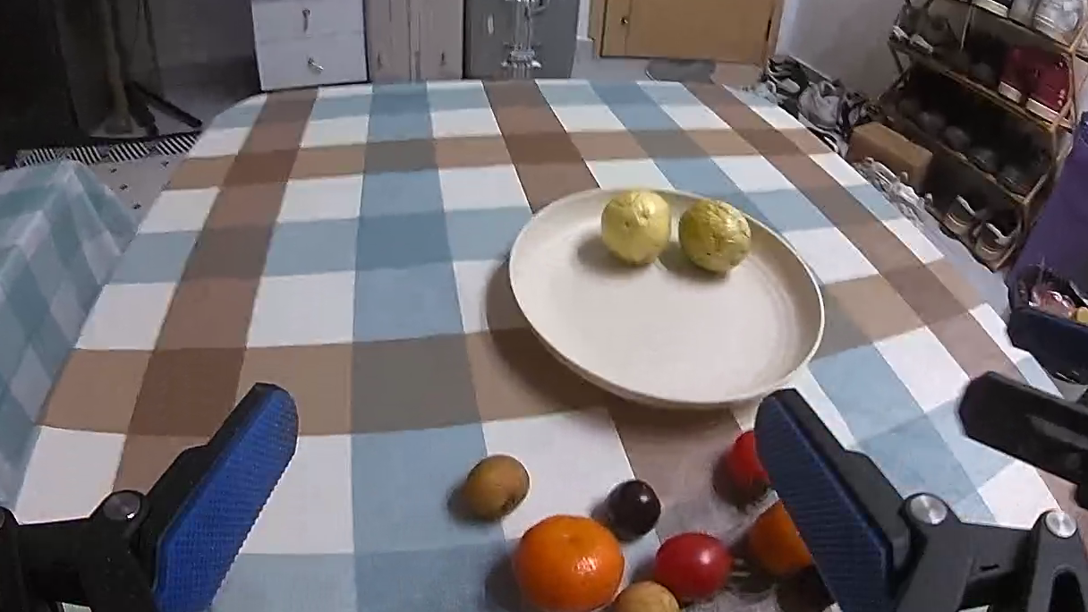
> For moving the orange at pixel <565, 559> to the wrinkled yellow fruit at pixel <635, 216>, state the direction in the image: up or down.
up
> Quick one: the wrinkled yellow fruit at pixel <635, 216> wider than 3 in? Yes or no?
no
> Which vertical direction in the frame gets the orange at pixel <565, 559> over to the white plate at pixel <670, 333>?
up
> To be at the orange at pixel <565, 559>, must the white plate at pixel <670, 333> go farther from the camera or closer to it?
closer
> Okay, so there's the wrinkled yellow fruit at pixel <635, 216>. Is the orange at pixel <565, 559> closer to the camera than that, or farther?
closer
